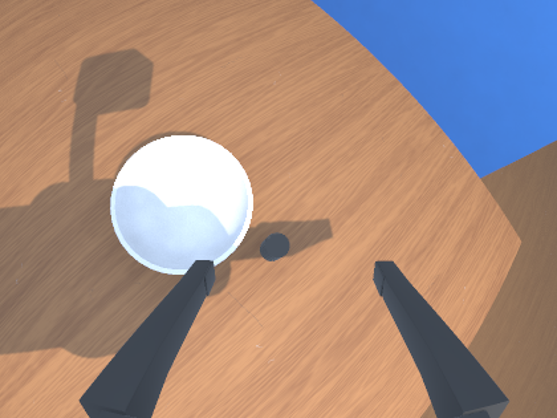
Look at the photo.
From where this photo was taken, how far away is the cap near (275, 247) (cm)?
20
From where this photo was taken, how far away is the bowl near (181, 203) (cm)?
21
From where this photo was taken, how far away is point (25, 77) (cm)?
21
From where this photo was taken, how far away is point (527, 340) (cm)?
116
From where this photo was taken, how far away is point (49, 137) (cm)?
20
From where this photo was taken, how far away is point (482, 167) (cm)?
57
